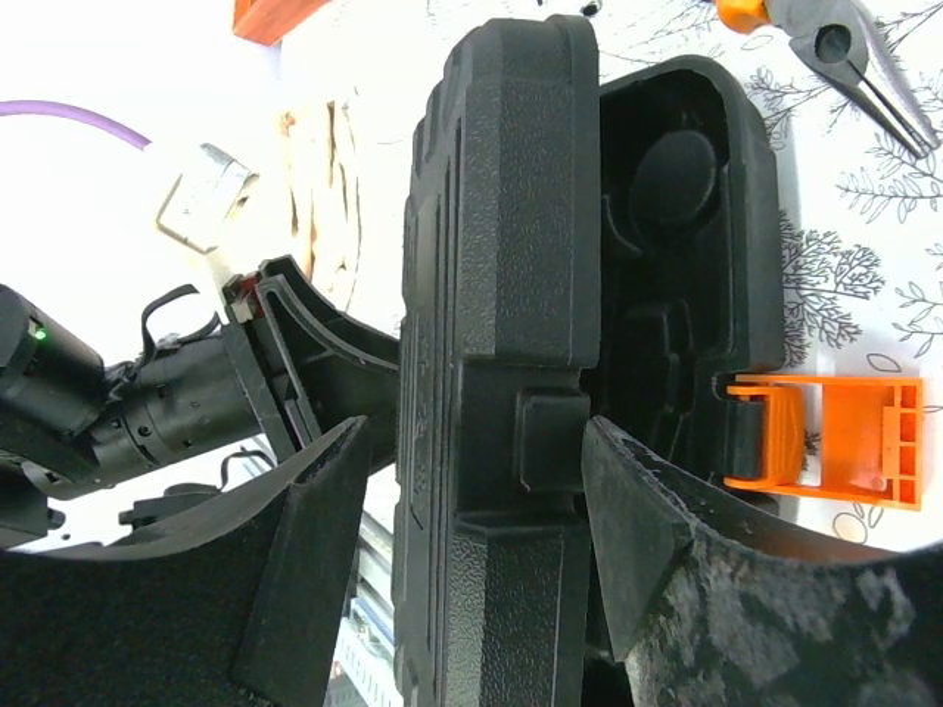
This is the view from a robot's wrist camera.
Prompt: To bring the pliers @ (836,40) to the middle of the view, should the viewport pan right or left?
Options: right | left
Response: right

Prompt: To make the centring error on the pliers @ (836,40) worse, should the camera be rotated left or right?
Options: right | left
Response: left

